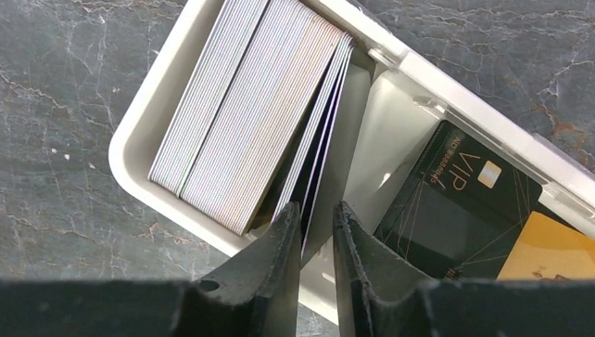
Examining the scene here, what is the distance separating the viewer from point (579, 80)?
0.599ft

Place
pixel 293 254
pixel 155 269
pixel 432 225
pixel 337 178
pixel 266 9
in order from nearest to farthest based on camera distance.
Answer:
1. pixel 293 254
2. pixel 266 9
3. pixel 337 178
4. pixel 432 225
5. pixel 155 269

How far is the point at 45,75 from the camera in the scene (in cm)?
20.7

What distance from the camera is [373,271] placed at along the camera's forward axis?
0.273 feet

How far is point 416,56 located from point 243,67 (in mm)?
60

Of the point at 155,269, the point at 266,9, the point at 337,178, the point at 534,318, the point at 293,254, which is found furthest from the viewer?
the point at 155,269

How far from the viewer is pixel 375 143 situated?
0.648 feet

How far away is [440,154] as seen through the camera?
0.182 meters

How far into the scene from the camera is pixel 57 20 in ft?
0.657

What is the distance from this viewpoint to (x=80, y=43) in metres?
0.201

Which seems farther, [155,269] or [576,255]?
[155,269]

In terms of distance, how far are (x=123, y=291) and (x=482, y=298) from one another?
0.100ft

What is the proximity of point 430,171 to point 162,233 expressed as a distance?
0.142m

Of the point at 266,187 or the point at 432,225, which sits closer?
the point at 266,187

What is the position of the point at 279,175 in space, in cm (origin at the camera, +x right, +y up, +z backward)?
(-0.7, -0.3, -15.4)

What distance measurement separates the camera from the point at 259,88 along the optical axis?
0.143 m

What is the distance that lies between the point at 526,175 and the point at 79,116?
0.729ft

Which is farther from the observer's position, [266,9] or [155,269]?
[155,269]

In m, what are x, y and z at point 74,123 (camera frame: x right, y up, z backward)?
(-0.114, 0.023, -0.210)

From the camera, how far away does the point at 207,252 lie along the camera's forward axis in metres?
0.219

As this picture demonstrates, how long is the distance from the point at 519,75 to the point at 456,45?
0.034 metres

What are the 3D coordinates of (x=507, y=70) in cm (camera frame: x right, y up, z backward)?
(10.1, 4.7, -18.5)

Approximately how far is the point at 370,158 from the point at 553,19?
0.352 feet
